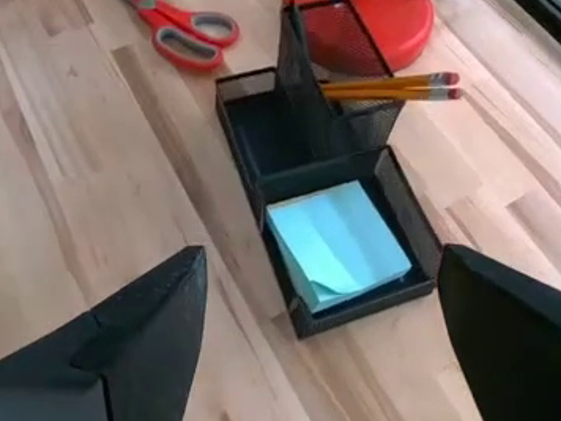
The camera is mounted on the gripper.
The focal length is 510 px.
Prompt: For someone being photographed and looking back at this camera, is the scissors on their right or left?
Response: right

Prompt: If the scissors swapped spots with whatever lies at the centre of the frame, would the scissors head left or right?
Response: right

